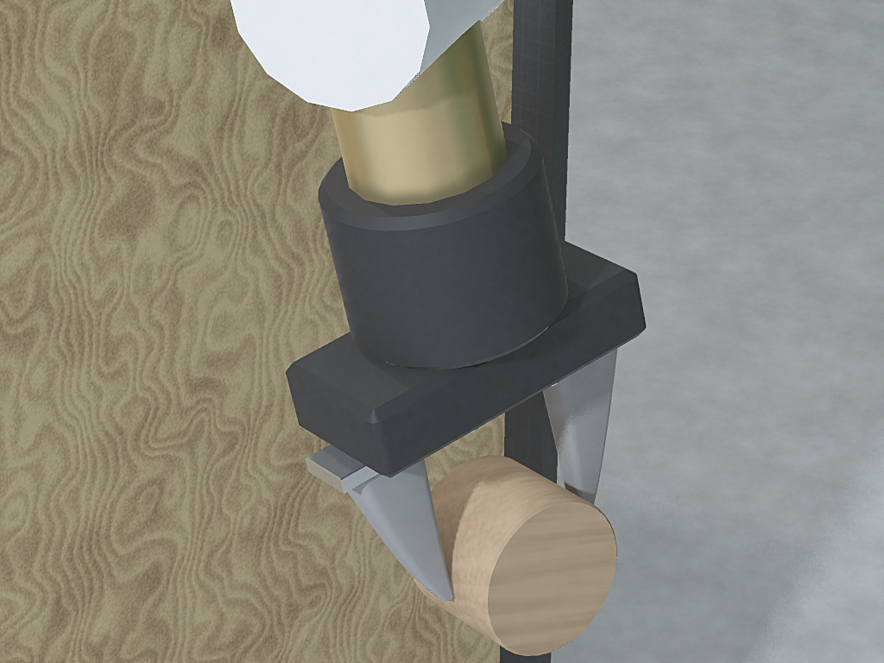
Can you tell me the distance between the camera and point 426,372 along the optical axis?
2.790 ft

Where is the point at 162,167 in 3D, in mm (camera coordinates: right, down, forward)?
(-123, -72, 1189)

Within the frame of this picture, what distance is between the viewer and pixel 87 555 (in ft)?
4.04

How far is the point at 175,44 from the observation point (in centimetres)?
116.9

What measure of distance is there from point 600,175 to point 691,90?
24.0cm

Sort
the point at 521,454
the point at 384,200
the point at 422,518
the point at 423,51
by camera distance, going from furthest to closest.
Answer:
the point at 521,454 > the point at 422,518 > the point at 384,200 > the point at 423,51

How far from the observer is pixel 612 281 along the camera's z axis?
87.9 centimetres

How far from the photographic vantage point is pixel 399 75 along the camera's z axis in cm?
78.8

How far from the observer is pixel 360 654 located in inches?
58.12

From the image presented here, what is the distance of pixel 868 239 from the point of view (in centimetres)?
281.2

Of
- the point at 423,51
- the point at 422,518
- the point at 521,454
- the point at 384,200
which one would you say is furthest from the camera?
the point at 521,454

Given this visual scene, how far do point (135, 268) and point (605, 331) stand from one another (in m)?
0.37

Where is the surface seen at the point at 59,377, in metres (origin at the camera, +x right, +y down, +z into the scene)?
(-0.166, 0.020, 1.173)

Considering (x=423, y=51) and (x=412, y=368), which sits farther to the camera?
(x=412, y=368)

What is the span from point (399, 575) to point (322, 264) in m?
0.24

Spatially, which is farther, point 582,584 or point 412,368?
point 582,584

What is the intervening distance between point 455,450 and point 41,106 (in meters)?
0.45

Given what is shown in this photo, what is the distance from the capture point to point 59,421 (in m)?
1.18

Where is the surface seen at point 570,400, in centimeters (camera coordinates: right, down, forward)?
(4.3, 2.3, 90.8)

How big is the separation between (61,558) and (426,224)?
448 mm

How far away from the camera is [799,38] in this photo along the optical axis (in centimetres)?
323.0

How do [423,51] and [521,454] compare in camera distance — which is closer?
[423,51]

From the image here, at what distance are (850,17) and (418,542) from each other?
2486 mm
